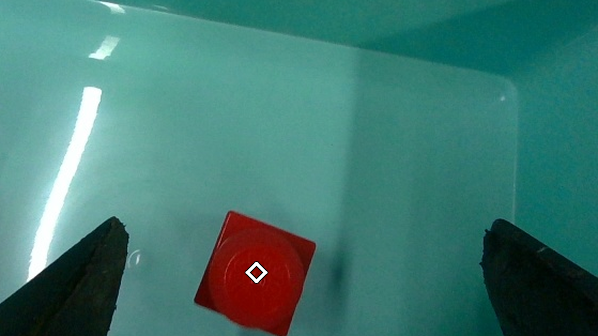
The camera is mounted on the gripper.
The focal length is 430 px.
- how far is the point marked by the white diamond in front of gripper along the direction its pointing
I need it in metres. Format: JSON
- {"value_m": 0.007}
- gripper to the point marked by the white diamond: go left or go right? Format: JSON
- {"value": "left"}
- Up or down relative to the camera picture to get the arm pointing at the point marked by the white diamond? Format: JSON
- {"value": "down"}
